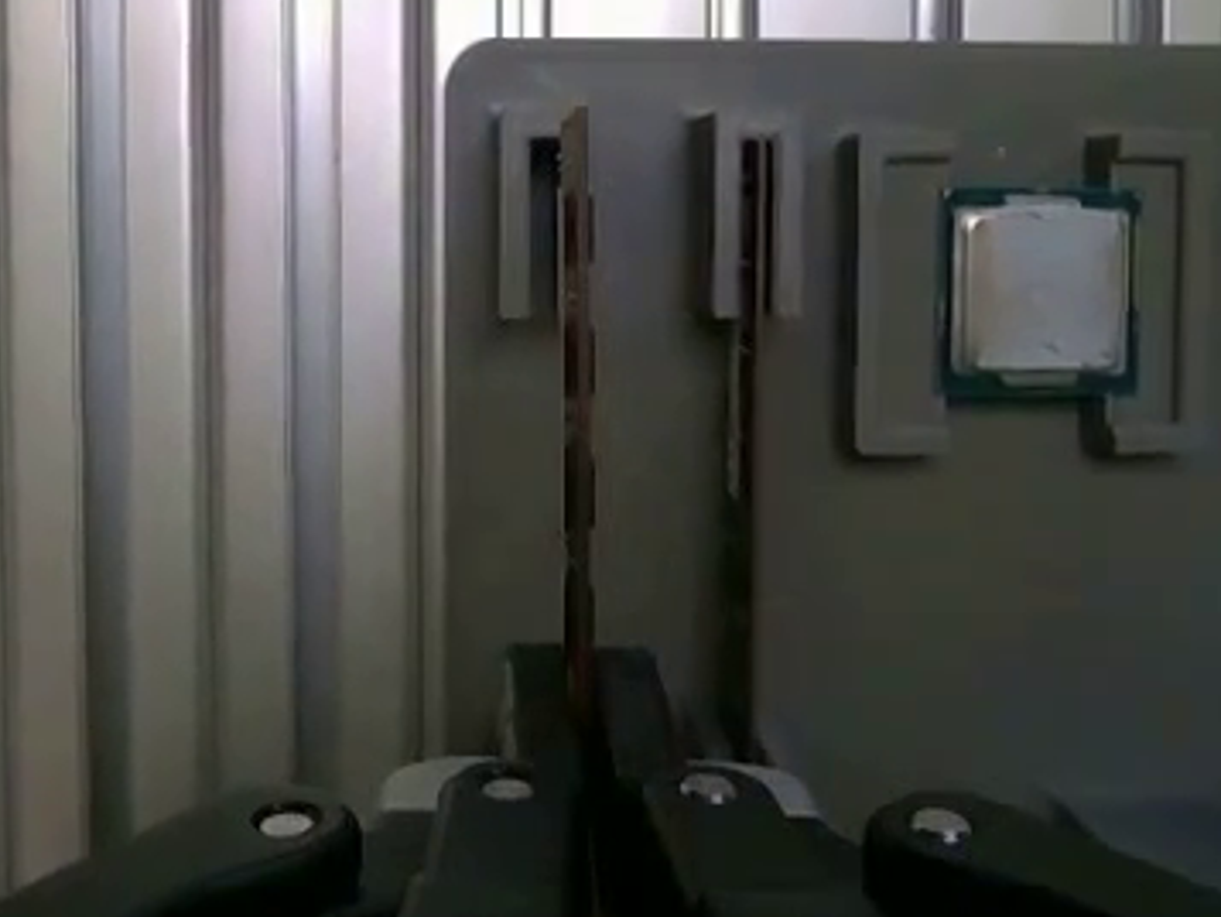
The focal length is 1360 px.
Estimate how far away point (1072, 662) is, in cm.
25.4
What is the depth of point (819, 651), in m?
0.252
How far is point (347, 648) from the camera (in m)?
0.255
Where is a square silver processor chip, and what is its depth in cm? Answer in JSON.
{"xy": [1038, 258], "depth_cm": 23.8}
